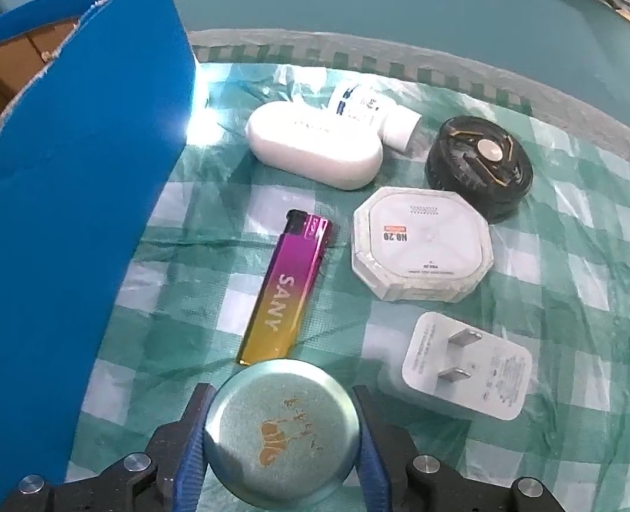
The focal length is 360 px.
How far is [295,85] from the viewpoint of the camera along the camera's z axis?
22.8 cm

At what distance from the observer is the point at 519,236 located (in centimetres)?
18.4

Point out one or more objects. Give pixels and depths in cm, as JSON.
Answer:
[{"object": "round tin", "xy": [282, 434], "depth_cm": 8.7}]

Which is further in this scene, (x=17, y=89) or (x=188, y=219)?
(x=17, y=89)

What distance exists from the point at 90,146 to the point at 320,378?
5.01 inches

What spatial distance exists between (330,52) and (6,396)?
2.668ft

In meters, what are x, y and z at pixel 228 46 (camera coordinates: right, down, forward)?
(-0.187, -0.502, 0.737)

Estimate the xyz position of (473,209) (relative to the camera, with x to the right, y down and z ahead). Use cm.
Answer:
(7.8, -2.5, 16.8)

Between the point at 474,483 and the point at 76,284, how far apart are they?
164 millimetres

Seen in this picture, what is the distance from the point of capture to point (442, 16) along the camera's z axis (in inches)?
22.90

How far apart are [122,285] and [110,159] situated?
69 millimetres

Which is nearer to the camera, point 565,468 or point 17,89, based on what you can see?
point 565,468

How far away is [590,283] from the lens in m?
0.17

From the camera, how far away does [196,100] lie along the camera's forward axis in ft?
0.70

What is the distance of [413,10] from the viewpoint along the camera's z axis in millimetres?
590

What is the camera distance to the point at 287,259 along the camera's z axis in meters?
0.17

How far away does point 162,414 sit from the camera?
147 millimetres

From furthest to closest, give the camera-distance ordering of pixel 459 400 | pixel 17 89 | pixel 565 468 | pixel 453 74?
pixel 453 74 > pixel 17 89 > pixel 565 468 > pixel 459 400
